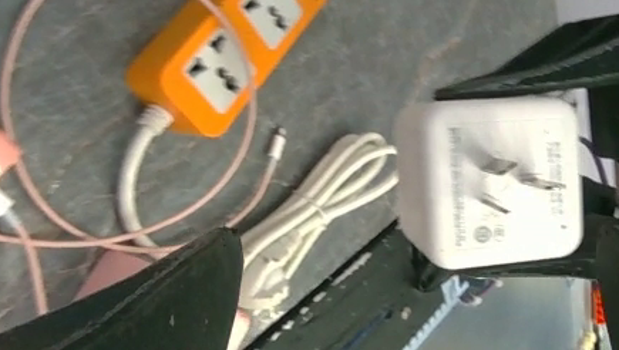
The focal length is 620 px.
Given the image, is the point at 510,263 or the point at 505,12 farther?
the point at 505,12

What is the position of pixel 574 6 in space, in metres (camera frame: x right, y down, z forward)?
(0.338, -0.217, 0.737)

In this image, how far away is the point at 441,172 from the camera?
198 mm

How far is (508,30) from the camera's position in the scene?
63.1cm

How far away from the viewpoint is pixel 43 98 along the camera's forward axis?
30.7 centimetres

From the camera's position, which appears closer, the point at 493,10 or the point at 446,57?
the point at 446,57

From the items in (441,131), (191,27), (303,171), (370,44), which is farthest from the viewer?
(370,44)

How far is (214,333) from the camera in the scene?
0.14m

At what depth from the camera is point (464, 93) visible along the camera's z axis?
21.2 centimetres

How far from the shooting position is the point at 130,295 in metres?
0.10

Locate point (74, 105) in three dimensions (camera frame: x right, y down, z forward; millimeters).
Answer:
(-110, -33, 317)

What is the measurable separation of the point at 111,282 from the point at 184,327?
22.5 cm

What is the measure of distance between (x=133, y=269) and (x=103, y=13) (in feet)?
0.41

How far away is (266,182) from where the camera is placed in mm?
403

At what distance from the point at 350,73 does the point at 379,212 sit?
12.0 centimetres

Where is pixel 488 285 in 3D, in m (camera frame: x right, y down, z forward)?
(0.199, 0.123, 0.662)

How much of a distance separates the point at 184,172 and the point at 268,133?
0.07m

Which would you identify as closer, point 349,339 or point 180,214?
point 180,214

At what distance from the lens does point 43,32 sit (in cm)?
30.3

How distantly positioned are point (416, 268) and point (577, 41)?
0.35 metres

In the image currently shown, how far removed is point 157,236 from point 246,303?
0.207ft

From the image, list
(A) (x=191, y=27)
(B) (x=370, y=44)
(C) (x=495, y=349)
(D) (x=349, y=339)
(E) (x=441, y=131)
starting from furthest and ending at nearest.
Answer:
(C) (x=495, y=349), (D) (x=349, y=339), (B) (x=370, y=44), (A) (x=191, y=27), (E) (x=441, y=131)

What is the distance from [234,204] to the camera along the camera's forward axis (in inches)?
15.57
